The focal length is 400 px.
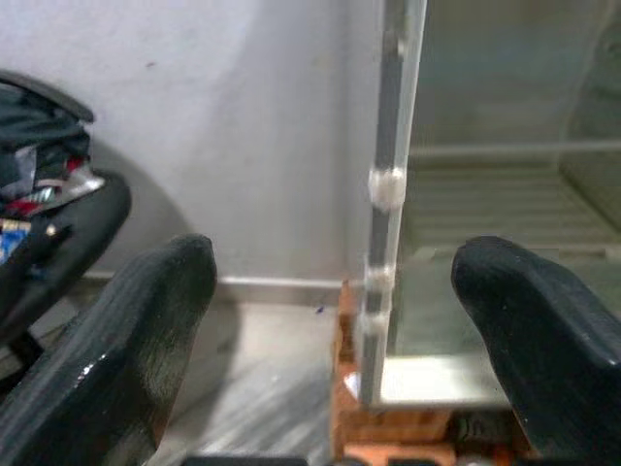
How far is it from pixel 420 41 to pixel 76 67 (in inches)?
30.22

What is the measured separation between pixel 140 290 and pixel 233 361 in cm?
98.1

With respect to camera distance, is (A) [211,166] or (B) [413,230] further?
(A) [211,166]

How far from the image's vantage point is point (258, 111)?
828mm

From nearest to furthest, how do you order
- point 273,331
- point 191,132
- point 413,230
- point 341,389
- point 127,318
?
point 127,318 < point 413,230 < point 341,389 < point 191,132 < point 273,331

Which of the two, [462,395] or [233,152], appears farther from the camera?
[233,152]

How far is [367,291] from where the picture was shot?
485mm

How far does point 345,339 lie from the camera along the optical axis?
2.923ft

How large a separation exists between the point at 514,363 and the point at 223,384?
95.6 cm

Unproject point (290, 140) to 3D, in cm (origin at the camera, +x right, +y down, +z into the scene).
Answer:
(-5.0, -19.7, 85.6)

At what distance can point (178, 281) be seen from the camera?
0.255 ft

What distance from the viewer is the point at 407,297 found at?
60.6cm

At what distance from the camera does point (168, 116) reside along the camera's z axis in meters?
0.846

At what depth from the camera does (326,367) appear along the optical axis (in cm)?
96.3

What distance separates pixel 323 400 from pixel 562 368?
0.909 m

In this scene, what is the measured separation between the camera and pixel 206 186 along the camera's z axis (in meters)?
0.931

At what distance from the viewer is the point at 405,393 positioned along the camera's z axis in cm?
64.6

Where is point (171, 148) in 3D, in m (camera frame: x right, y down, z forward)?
(-0.318, -0.187, 0.884)

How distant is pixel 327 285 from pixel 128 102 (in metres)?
0.642

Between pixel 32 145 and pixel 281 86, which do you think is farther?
pixel 281 86

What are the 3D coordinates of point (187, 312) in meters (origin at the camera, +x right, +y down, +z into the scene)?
(-0.027, 0.017, 0.086)

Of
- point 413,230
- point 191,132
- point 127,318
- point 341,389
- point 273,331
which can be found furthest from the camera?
point 273,331

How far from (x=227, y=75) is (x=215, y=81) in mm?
28
